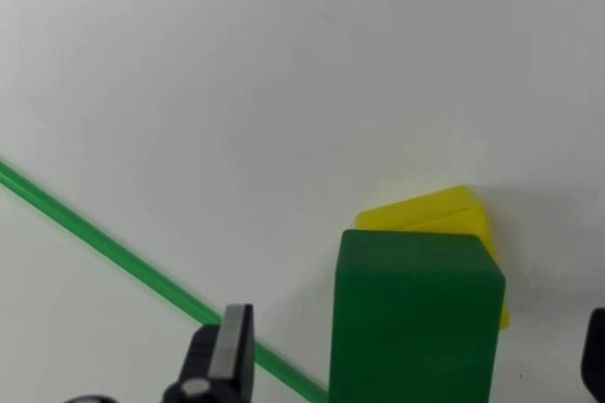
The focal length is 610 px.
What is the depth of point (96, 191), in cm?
28.5
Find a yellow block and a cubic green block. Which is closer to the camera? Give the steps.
Yellow block: at (441, 213), depth ≈ 22.8 cm
Cubic green block: at (421, 281), depth ≈ 17.9 cm
Compare the depths: 17.9 < 22.8
Answer: cubic green block
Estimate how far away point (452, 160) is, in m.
0.26
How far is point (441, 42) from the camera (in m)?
0.25
